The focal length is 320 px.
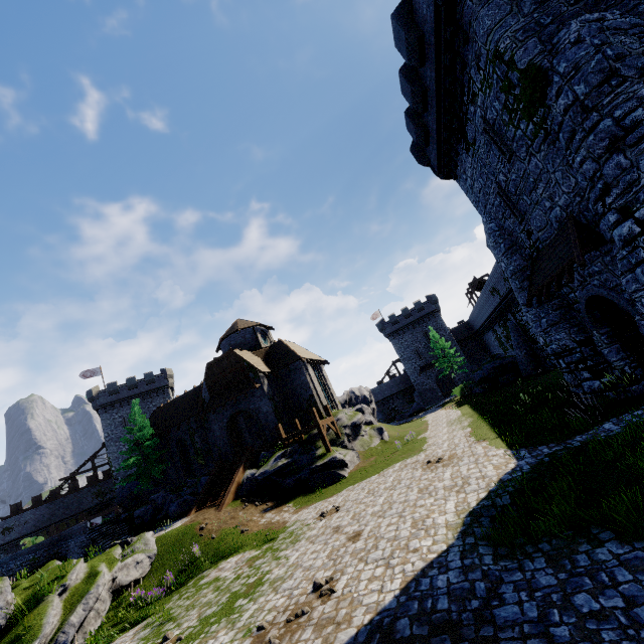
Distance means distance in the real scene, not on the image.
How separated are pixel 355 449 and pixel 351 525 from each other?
13891mm

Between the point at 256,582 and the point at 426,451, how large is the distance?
1111cm

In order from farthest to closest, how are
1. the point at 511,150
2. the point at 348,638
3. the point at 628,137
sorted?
the point at 511,150
the point at 628,137
the point at 348,638

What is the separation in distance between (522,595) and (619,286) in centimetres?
948

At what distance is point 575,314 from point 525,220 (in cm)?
449

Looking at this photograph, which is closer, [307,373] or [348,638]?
[348,638]

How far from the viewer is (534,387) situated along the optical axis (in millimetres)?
23000

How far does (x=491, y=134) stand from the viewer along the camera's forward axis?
40.0ft

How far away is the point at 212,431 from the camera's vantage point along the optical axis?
2864cm

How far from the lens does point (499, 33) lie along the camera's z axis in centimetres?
940

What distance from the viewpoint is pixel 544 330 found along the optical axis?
1509 centimetres

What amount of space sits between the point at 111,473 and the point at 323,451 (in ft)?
137

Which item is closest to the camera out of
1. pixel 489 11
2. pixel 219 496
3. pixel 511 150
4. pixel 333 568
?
pixel 333 568

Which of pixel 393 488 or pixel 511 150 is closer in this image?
pixel 511 150

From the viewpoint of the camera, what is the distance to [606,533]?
5.94 meters

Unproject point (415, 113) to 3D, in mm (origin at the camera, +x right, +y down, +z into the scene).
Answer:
(4973, -11155, 17203)

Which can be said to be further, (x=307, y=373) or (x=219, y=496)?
(x=307, y=373)

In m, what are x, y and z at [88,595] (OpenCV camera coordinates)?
(-9.08, 10.60, 12.49)

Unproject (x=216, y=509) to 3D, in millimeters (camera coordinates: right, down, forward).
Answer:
(-6450, 11511, 19750)

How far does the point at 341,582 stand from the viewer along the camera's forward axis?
305 inches

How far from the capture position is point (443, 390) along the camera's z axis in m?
62.5

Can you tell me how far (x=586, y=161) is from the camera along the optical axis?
8367mm

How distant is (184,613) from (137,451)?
86.6 ft
